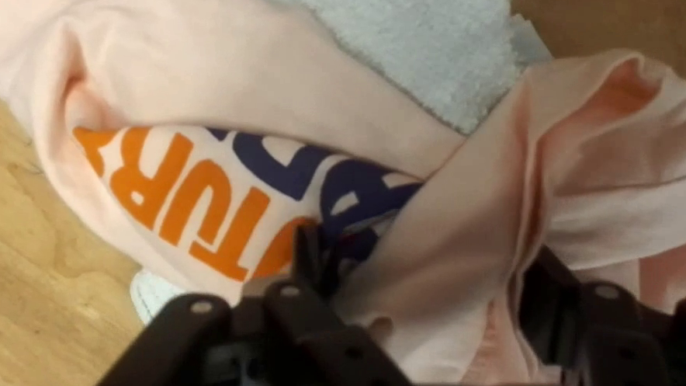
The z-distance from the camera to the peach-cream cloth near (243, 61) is 198 millimetres.
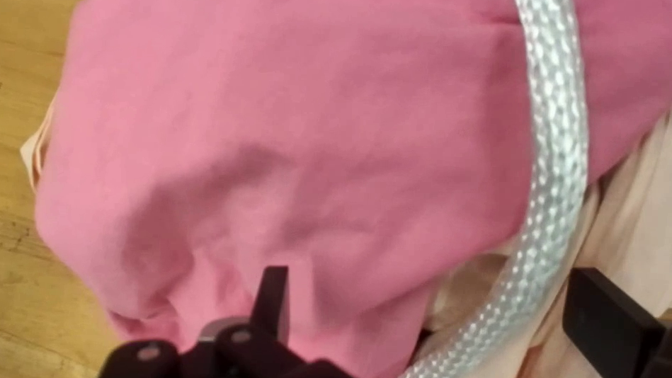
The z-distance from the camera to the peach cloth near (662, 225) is 159 millimetres.
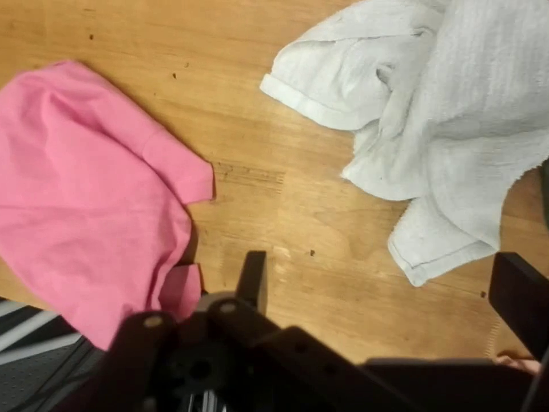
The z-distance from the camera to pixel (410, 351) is 400 millimetres.
